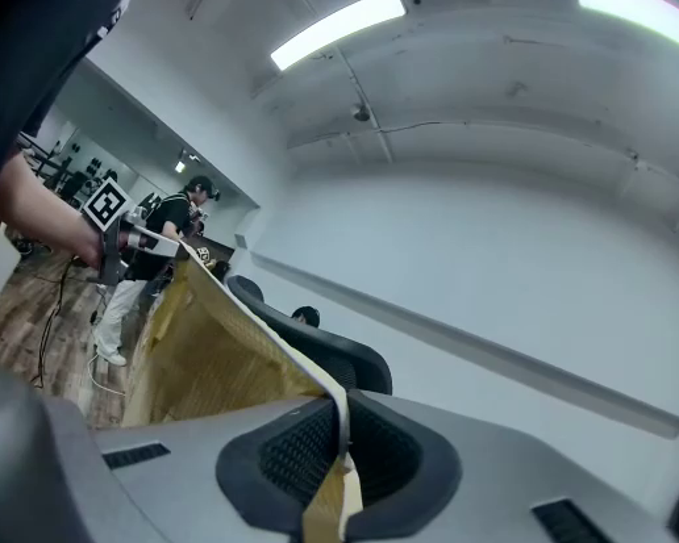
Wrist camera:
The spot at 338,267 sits 1.976m from the camera.
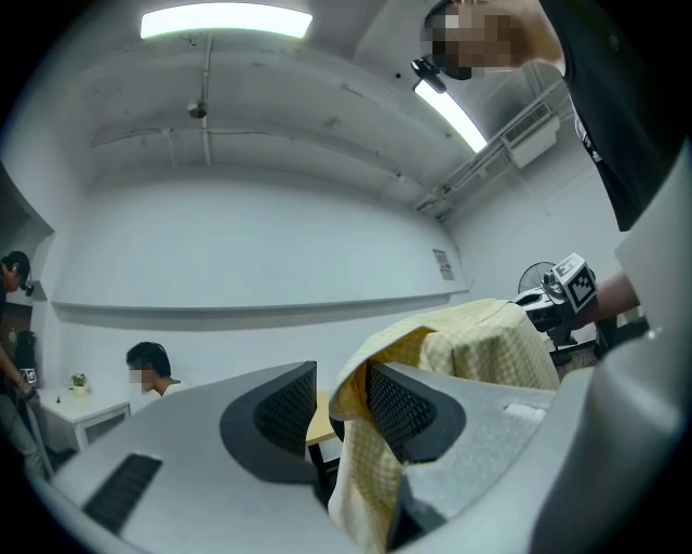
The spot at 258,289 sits 1.255m from the camera.
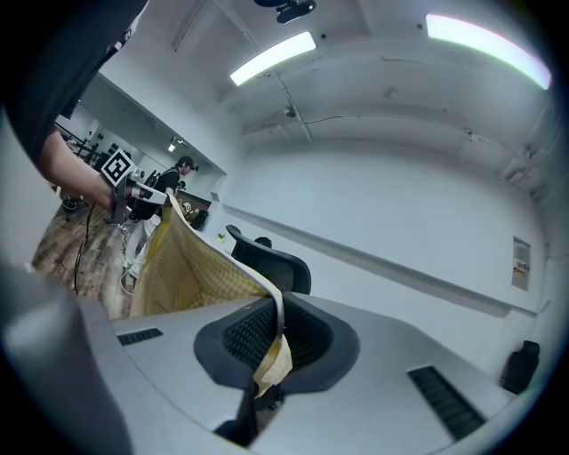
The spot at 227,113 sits 2.439m from the camera.
